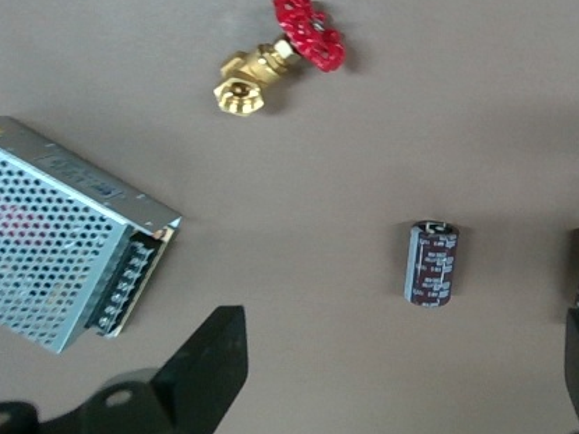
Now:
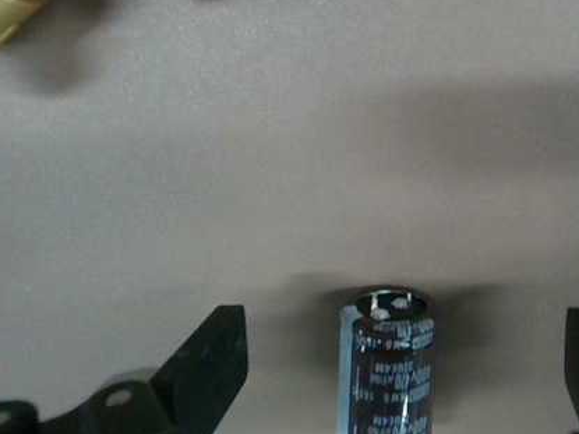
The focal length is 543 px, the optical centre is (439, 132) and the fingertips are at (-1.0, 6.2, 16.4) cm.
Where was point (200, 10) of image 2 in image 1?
[350, 77]
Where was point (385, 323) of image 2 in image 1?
[433, 234]
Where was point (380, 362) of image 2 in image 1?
[430, 251]
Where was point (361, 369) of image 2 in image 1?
[421, 255]
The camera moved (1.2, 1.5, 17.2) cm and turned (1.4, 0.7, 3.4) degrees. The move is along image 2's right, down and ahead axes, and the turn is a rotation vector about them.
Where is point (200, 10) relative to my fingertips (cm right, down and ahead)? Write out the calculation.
In image 1: (350, 77)
Lens distortion: small
Without the rotation = (350, 77) rotated by (-1.4, -0.7, -3.4) degrees = (341, 96)
Parallax in x = 341 - 200 = 141 px
Pixels from centre = 341 - 439 = -98 px
Depth = (focal length * move right - pixels from centre * move ahead) / parallax = (543 * 1.2 - (-98) * 17.2) / 141 = (651.6 - (-1685.6)) / 141 = 2337.2 / 141 = 16.6 cm
Right of the camera = (x - centre x) * depth / focal length = (200 - 439) * 16.6 / 543 = -7.3 cm
Down from the camera = (y - centre y) * depth / focal length = (10 - 132) * 16.6 / 543 = -3.7 cm
Offset = (right, down, depth) - fingertips = (-7.3, -3.7, 16.6) - (-1.0, 6.2, 16.4) = (-6.3, -9.9, 0.2) cm
Would the fingertips close on that exact spot? no
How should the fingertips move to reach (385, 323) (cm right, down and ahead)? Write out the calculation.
In image 1: (433, 234)
Lens distortion: small
Without the rotation = (433, 234) rotated by (-1.4, -0.7, -3.4) degrees = (433, 248)
Parallax in y = 248 - 323 = -75 px
Pixels from centre = 248 - 132 = 116 px
Depth = (focal length * move down - pixels from centre * move ahead) / parallax = (543 * 1.5 - 116 * 17.2) / (-75) = (814.5 - 1995.2) / (-75) = -1180.7 / (-75) = 15.7 cm
Right of the camera = (x - centre x) * depth / focal length = (385 - 439) * 15.7 / 543 = -1.6 cm
Down from the camera = (y - centre y) * depth / focal length = (323 - 132) * 15.7 / 543 = 5.5 cm
Offset = (right, down, depth) - fingertips = (-1.6, 5.5, 15.7) - (-1.0, 6.2, 16.4) = (-0.6, -0.7, -0.7) cm
Would the fingertips close on that exact spot? yes
